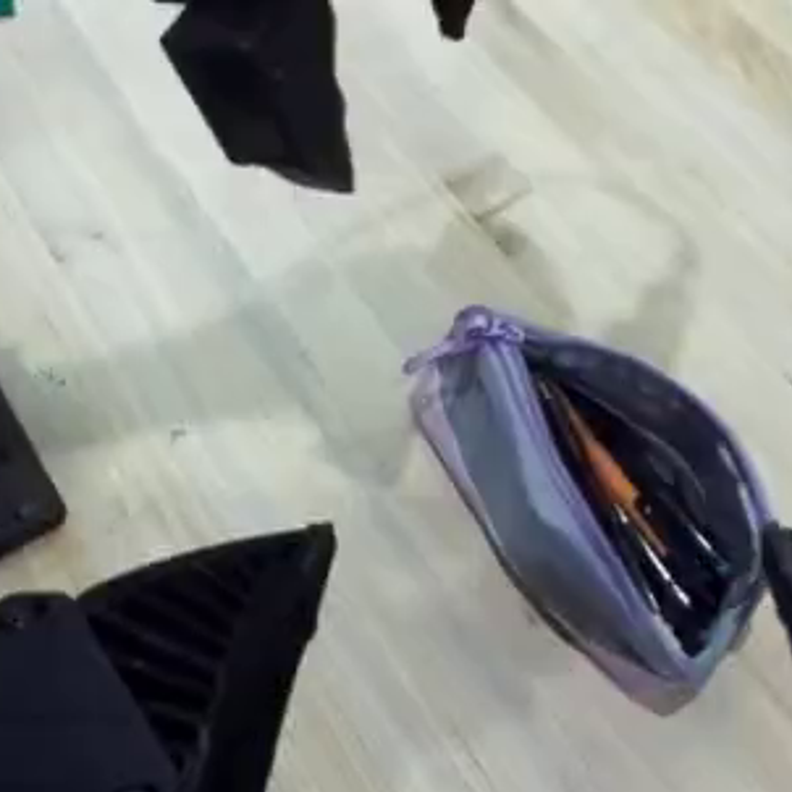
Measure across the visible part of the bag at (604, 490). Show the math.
True size ≈ 21.1 cm
Edges: (451, 328), (743, 637)
Size in the image = sqrt((743 - 451)^2 + (637 - 328)^2) = 425 px
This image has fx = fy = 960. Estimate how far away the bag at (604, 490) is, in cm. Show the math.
Distance = focal length * true size / size in the image = 960 * 21.1 / 425 = 47.7 cm
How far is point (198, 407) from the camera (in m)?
0.536
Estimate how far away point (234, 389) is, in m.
0.542
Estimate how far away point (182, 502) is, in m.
0.510
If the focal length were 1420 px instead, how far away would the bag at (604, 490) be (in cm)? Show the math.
Distance = focal length * true size / size in the image = 1420 * 21.1 / 425 = 70.5 cm
